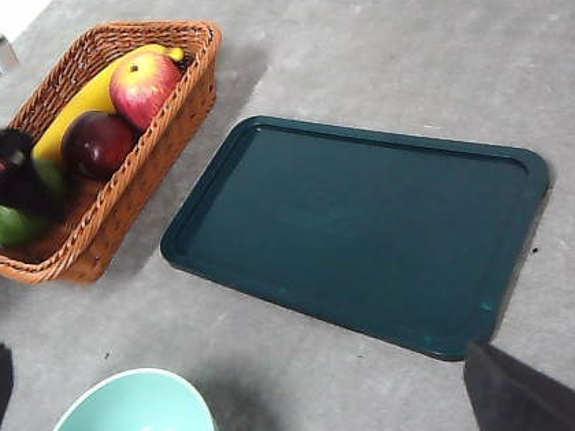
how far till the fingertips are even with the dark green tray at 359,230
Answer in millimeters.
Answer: approx. 309 mm
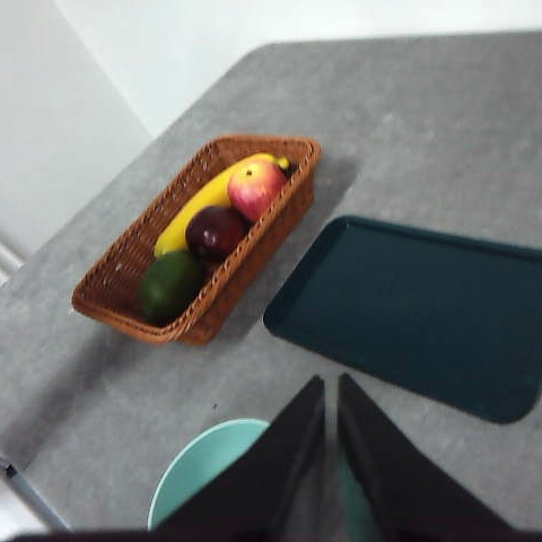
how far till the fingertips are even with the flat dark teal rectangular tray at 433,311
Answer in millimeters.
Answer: approx. 302 mm
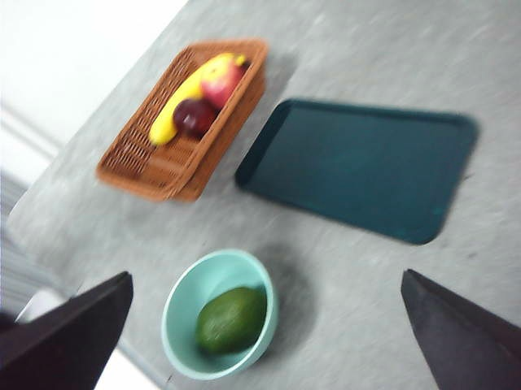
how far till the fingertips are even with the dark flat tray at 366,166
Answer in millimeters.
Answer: approx. 301 mm
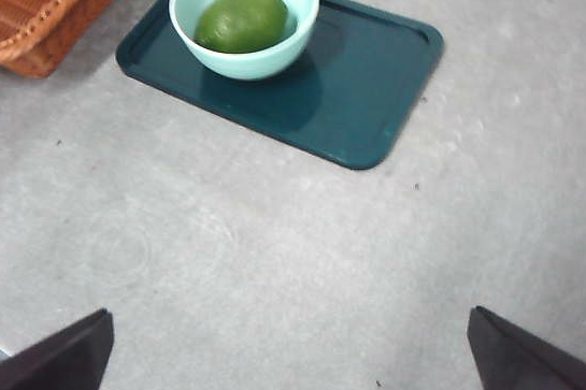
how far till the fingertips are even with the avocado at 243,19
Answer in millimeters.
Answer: approx. 307 mm
